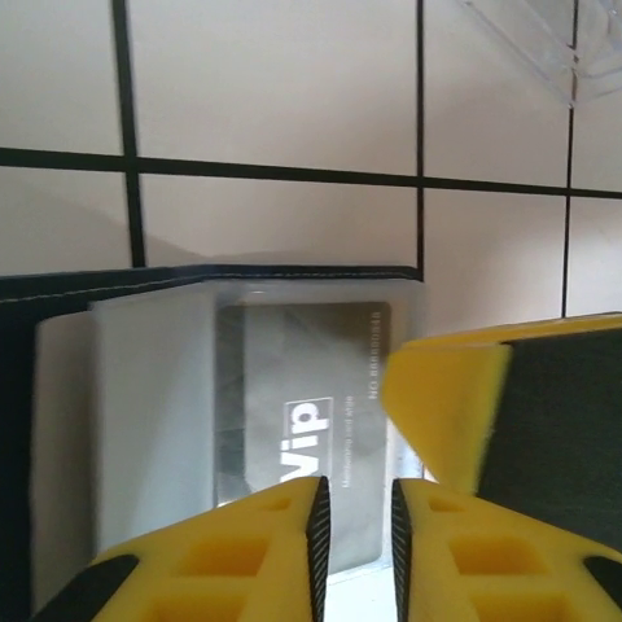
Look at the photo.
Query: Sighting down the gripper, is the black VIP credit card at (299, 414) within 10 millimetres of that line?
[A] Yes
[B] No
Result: B
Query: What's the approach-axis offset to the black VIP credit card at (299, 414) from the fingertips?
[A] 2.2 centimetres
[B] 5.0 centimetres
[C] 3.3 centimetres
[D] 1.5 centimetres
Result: B
